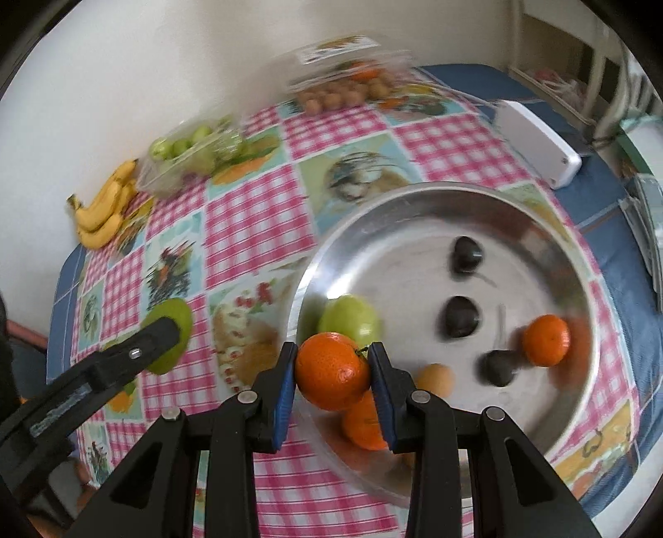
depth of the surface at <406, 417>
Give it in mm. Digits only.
71
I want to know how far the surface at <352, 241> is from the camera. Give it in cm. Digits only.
19
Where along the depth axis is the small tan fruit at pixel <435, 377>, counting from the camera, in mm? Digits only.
140
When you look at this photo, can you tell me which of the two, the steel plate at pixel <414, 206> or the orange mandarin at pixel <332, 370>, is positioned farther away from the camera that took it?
steel plate
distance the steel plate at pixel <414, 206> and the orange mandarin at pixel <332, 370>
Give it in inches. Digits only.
6
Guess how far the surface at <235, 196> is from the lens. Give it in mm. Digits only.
272
